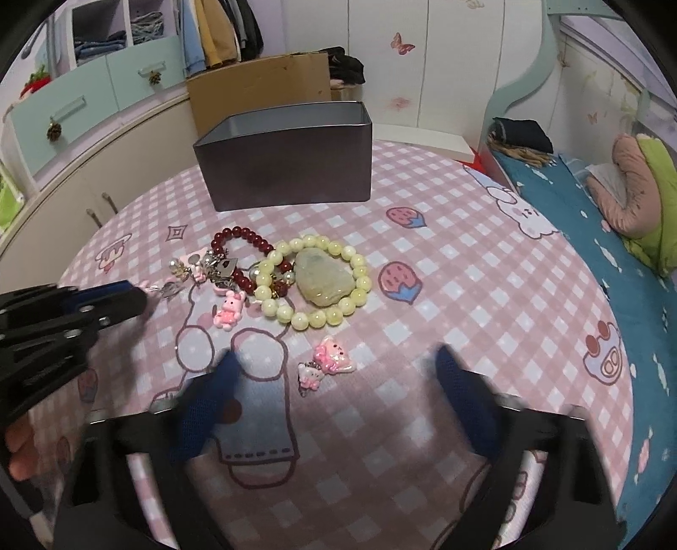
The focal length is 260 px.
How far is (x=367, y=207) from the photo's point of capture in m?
0.21

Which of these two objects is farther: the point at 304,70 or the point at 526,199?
the point at 526,199

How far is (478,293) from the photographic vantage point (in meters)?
0.15

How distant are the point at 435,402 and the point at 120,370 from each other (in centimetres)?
19.1

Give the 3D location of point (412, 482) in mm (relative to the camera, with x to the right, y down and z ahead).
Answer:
(35, 90, 87)

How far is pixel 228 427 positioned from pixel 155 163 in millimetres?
913

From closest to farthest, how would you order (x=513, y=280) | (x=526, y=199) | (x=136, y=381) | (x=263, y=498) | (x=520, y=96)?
(x=263, y=498), (x=136, y=381), (x=513, y=280), (x=526, y=199), (x=520, y=96)

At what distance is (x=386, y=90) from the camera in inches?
44.43

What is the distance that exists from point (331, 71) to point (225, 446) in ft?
4.27

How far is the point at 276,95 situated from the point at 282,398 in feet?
2.76

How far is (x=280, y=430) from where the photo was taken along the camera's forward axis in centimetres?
10.7

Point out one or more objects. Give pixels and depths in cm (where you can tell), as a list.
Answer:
- pale jade pendant [324, 277]: 15.5 cm
- yellow bead bracelet [313, 315]
- cardboard box [258, 85]: 62.1 cm
- pink kitty charm [332, 360]: 12.5 cm
- pink checked cloth [466, 275]: 16.0 cm
- bed [593, 220]

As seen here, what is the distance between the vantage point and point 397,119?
4.103 ft

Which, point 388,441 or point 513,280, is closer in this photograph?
point 388,441

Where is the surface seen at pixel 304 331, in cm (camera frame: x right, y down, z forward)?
(-1.6, 2.7, 14.1)

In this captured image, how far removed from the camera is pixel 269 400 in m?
0.12

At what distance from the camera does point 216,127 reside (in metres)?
0.21

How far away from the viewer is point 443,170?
0.25 metres
